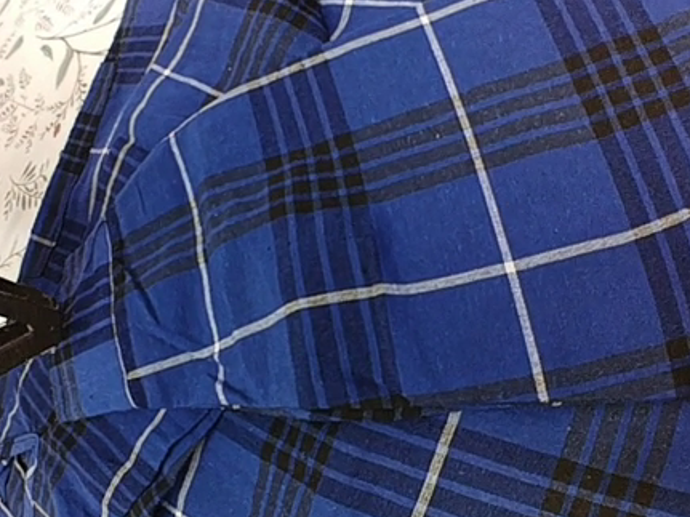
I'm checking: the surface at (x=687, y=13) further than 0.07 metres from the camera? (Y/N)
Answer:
Y
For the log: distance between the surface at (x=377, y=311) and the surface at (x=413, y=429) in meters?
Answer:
0.042 metres
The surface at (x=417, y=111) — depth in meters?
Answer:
0.204 metres
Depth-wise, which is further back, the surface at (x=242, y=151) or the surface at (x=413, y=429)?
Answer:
The surface at (x=242, y=151)
